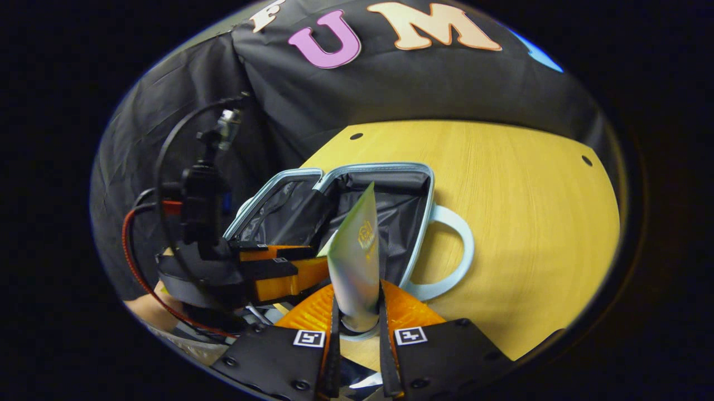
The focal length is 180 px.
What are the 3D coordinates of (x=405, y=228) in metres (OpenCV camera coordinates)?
(0.083, 0.045, 0.298)

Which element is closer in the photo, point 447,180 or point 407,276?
point 407,276

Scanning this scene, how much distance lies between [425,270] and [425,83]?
597 mm

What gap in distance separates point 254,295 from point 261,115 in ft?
2.885

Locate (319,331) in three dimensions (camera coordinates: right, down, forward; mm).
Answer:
(-20, 75, 70)

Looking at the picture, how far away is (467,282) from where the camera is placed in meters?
0.204

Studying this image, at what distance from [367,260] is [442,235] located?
0.744ft

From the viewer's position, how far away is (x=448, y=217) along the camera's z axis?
0.811ft

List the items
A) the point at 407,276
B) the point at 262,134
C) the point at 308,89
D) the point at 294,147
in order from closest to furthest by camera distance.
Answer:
1. the point at 407,276
2. the point at 308,89
3. the point at 262,134
4. the point at 294,147

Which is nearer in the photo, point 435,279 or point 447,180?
point 435,279

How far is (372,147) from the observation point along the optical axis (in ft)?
1.772

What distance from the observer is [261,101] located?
62.0 cm

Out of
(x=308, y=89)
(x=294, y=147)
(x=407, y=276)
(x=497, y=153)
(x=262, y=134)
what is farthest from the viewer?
(x=294, y=147)

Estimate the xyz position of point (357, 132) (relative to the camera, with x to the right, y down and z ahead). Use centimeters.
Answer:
(-0.2, -33.8, 67.1)

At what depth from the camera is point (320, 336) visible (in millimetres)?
64

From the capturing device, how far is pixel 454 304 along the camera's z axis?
18.9cm

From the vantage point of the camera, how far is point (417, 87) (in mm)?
441

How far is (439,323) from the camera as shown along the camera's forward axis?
67 millimetres

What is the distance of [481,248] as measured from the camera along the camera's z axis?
0.750 feet

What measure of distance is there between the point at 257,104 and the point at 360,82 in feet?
1.708

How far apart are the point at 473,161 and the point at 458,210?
172mm

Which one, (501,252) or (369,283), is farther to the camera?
(501,252)

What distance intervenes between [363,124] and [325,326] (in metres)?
0.746
